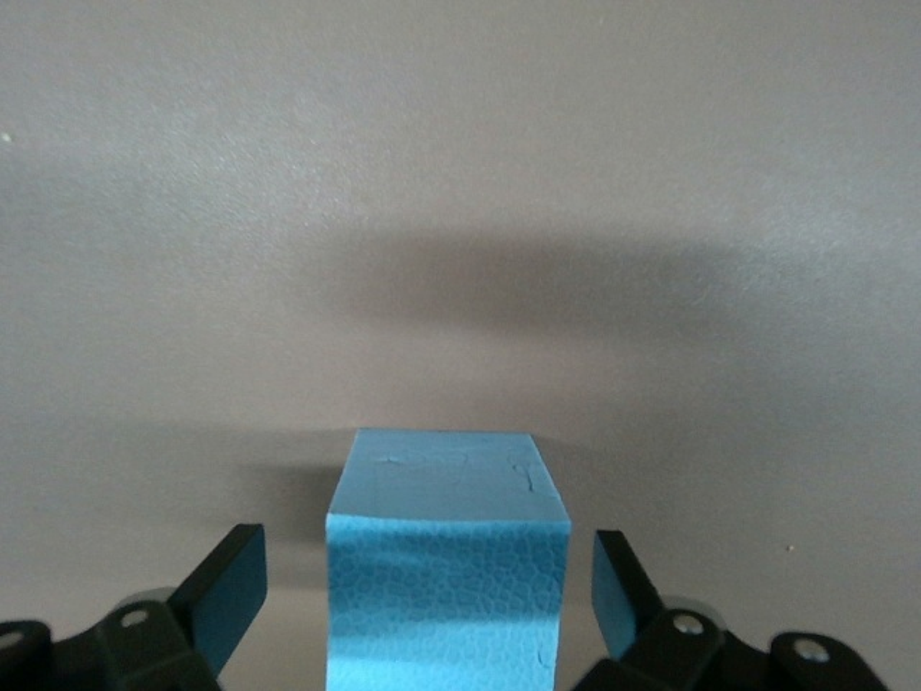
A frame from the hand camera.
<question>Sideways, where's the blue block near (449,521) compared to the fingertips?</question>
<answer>Right 0.7 cm</answer>
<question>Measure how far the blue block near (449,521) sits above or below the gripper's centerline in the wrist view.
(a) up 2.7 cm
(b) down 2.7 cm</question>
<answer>a</answer>
